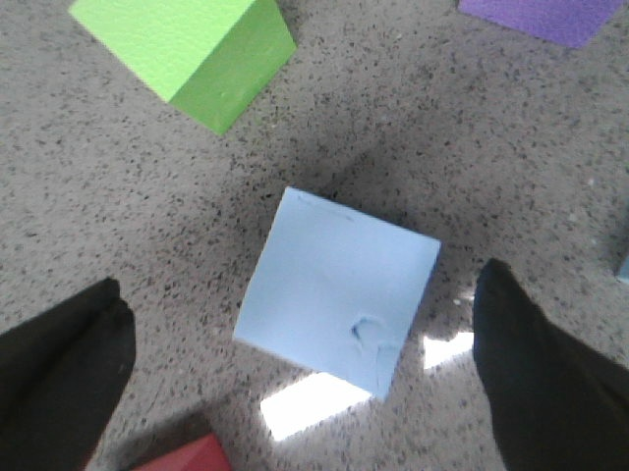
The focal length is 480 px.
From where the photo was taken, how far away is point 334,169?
238 mm

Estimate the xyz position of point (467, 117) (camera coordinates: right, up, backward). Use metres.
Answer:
(0.073, 0.046, -0.231)

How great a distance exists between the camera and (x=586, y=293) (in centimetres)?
21.7

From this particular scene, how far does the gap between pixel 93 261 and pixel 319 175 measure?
0.126m

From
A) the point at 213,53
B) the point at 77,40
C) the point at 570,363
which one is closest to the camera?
the point at 570,363

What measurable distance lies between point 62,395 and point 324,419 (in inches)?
6.92

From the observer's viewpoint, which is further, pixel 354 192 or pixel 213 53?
pixel 354 192

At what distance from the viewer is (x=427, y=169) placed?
0.232 meters

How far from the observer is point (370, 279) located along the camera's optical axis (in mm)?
174

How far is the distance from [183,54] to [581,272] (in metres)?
0.195

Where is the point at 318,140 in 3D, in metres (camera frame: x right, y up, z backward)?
(0.002, 0.037, -0.241)

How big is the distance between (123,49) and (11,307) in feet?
0.514

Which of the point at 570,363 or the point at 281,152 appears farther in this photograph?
the point at 281,152

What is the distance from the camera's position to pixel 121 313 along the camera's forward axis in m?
0.094

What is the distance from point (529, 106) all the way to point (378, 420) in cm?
16.3

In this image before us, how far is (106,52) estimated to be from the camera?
0.860ft

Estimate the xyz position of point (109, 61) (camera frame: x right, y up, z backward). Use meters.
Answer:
(-0.111, 0.082, -0.261)

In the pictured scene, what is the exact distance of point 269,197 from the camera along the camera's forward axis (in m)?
0.242

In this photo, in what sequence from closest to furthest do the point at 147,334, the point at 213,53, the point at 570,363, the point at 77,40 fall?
the point at 570,363, the point at 213,53, the point at 147,334, the point at 77,40

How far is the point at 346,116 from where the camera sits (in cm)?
24.0

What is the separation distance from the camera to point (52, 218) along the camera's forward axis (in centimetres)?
25.8

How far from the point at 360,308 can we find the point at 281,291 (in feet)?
0.096

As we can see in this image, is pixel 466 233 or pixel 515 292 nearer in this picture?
pixel 515 292
